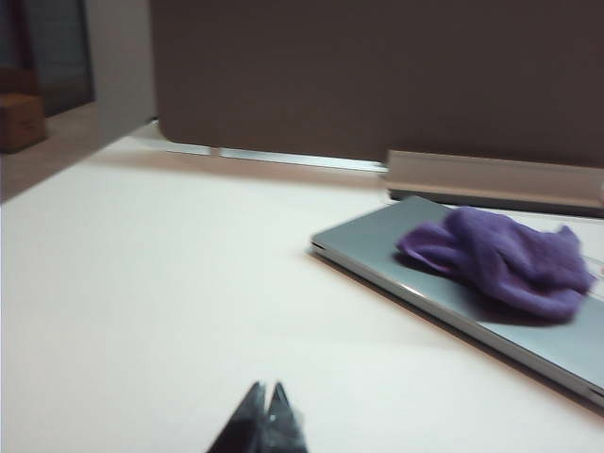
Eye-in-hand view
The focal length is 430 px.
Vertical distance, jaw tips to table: 17 centimeters.
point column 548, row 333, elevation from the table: 2 centimeters.
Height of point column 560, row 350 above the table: 2 centimeters.
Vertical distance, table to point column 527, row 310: 3 centimeters.
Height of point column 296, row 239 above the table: 0 centimeters.
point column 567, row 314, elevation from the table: 3 centimeters.
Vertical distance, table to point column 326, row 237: 2 centimeters.
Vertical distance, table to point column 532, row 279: 5 centimeters.
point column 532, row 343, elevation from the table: 2 centimeters.
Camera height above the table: 25 centimeters.
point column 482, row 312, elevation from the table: 2 centimeters.
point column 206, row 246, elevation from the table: 0 centimeters.
